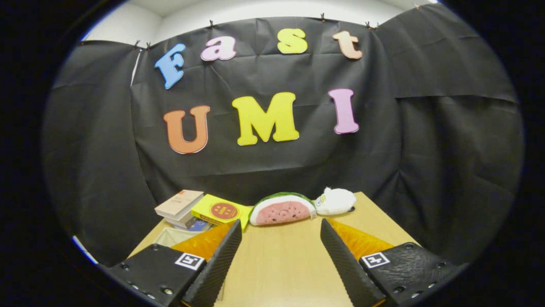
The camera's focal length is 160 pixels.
Checking the point at column 290, row 204 against the point at column 317, row 69, the farther from the camera turns out to be the point at column 317, row 69.
